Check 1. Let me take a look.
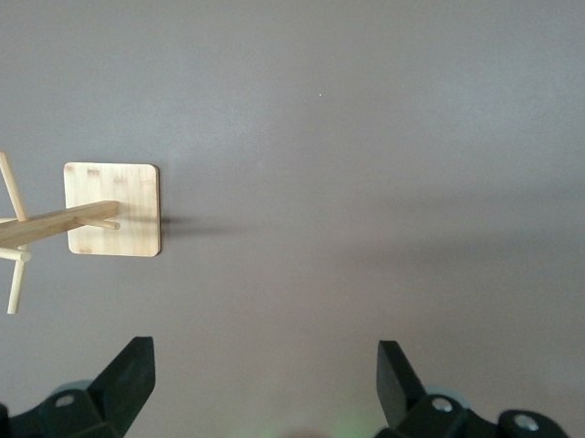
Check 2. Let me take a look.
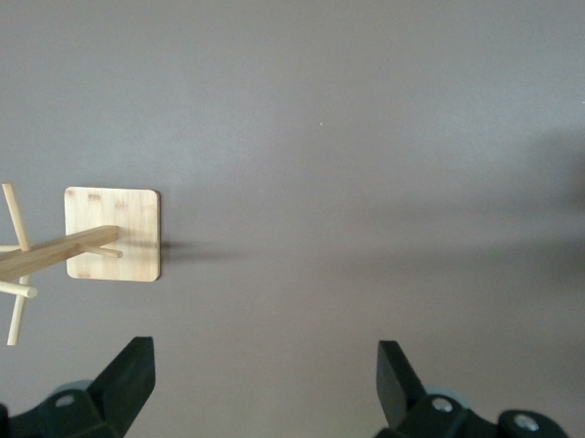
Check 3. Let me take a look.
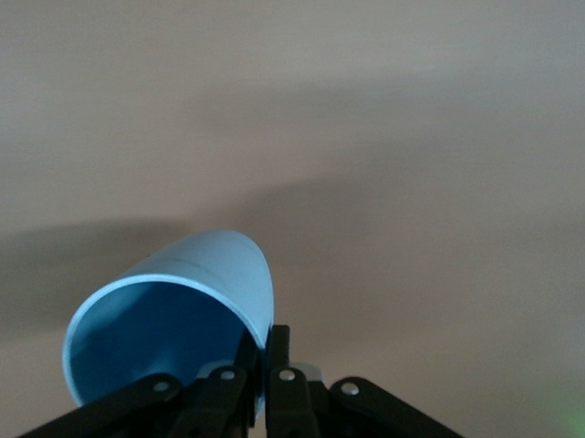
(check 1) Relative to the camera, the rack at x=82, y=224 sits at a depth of 52.5cm.
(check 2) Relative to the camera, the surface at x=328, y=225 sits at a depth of 65.5cm.
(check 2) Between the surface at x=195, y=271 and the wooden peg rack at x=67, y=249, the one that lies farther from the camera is the surface at x=195, y=271.
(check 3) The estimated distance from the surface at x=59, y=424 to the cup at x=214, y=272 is 6.1cm.
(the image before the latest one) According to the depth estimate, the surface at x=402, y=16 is 61.3cm from the camera.
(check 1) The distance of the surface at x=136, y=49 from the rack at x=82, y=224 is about 30.4cm.
